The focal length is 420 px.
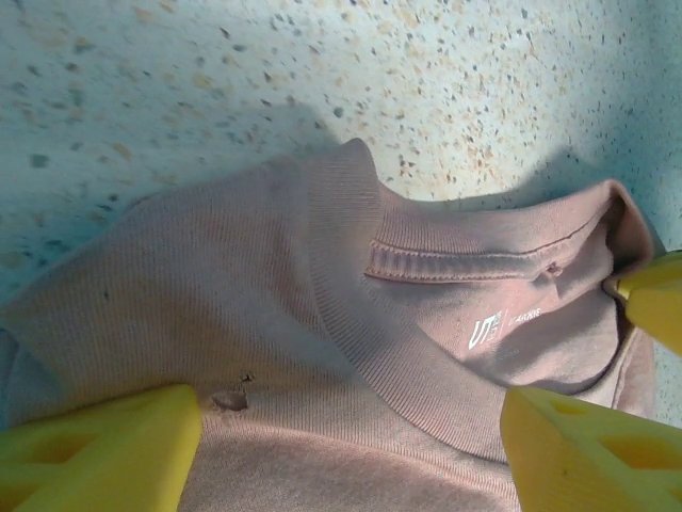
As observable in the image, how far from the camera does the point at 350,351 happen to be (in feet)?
0.333

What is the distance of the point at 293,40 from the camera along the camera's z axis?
111 mm

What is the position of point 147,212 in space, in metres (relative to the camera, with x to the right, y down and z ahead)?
(-0.039, -0.009, 0.083)

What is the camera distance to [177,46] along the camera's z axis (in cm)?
9.4

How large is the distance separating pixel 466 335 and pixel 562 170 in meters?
0.111

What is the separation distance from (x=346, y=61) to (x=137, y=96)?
0.197 ft

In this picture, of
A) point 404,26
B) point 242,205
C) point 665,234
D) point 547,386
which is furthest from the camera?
point 665,234

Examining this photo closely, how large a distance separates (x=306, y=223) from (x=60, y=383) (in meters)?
0.059

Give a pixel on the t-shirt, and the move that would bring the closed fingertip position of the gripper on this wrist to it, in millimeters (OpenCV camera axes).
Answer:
(213, 288), offset (-28, -27, -7)

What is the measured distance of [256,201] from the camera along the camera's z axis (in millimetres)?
94

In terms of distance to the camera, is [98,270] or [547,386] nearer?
[98,270]

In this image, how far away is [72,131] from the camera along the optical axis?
83 millimetres

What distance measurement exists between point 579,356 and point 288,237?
0.138 m

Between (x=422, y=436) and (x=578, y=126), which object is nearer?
(x=422, y=436)

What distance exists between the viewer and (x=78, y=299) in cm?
7.5

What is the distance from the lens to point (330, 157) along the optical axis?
109 mm

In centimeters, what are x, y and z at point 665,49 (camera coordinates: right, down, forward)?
(20.5, -13.0, 26.0)

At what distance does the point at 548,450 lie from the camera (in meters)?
0.074
